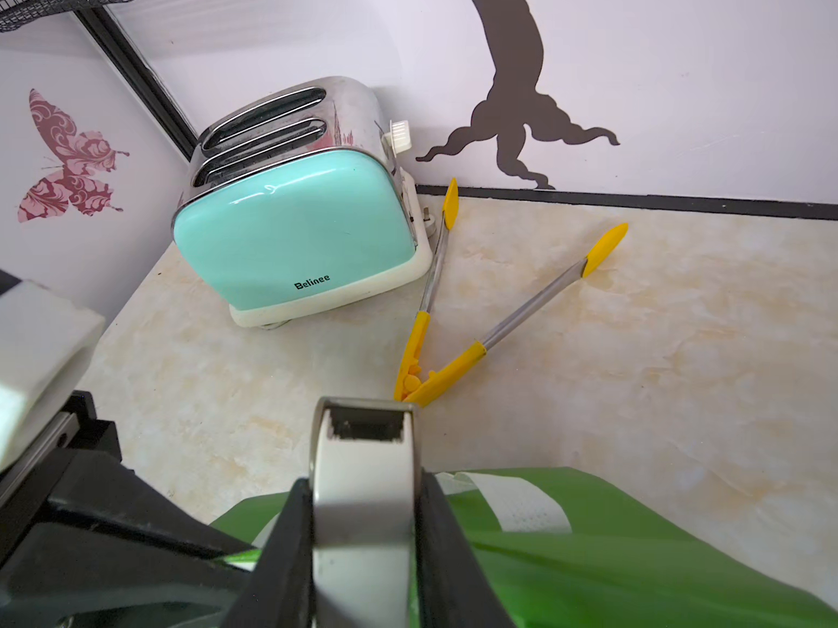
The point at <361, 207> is 5.7 in above the work surface.
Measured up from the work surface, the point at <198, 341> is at 0.0 in.
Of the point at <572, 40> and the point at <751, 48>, the point at <572, 40> is higher.
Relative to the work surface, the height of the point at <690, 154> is 1.3 in.
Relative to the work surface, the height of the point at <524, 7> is 7.8 in.
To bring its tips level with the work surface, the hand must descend 10.9 in.
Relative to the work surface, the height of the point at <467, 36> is 7.1 in.
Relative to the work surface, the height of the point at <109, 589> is 10.4 in.
